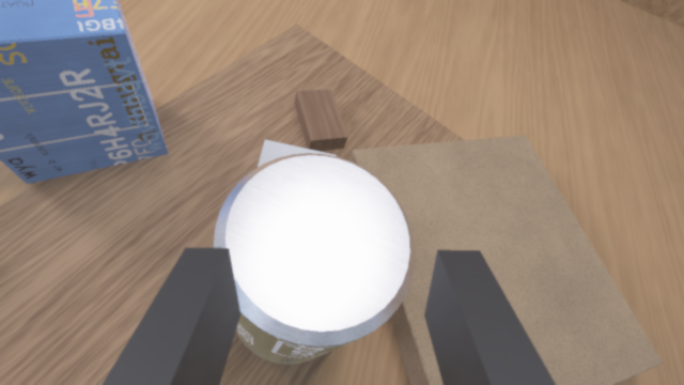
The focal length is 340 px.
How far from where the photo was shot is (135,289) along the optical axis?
19.8 cm

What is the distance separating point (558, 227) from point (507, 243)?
5.2cm

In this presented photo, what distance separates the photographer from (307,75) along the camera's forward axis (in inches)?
12.36

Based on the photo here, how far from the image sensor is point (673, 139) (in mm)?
402

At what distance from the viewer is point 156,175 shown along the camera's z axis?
23.4 centimetres

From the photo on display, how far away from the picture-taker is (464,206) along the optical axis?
24.9 cm

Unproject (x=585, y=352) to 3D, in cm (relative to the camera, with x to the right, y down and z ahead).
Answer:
(15.3, 10.0, 21.5)

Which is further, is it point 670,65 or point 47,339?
point 670,65

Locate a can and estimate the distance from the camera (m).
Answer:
(314, 255), 0.117 m

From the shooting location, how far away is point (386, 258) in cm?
12.3

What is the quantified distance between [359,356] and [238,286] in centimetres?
13.1

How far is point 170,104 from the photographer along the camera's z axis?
265 millimetres

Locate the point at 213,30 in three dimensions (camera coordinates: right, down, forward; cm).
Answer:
(-11.9, -14.9, 31.5)

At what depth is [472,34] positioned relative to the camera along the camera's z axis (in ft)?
1.353

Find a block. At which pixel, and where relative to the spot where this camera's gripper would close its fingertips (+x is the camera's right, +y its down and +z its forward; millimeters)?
(320, 120), offset (-15, -79, 188)

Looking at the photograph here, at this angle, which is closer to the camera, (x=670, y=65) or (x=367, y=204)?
(x=367, y=204)

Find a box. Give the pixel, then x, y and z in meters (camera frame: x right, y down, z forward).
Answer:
[519, 249], at (0.126, 0.040, 0.241)

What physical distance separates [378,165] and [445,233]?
0.219 ft

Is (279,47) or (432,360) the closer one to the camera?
(432,360)

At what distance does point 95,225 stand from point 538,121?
1.310 feet
